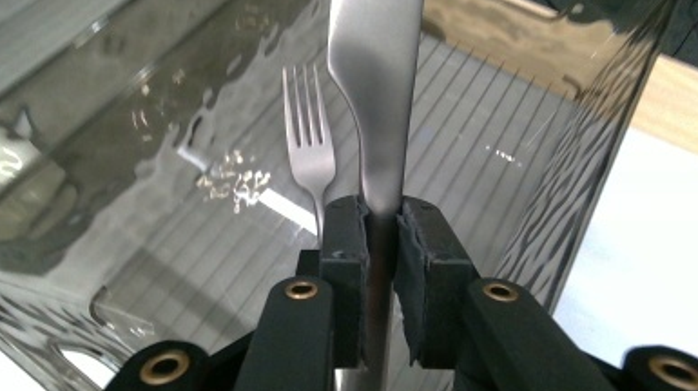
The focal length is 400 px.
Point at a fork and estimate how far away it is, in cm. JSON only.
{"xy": [309, 152], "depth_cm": 20.8}
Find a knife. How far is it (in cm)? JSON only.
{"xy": [376, 82], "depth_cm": 8.4}
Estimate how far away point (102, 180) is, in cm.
15.3
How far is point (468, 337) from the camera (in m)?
0.070
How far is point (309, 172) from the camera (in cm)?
20.4
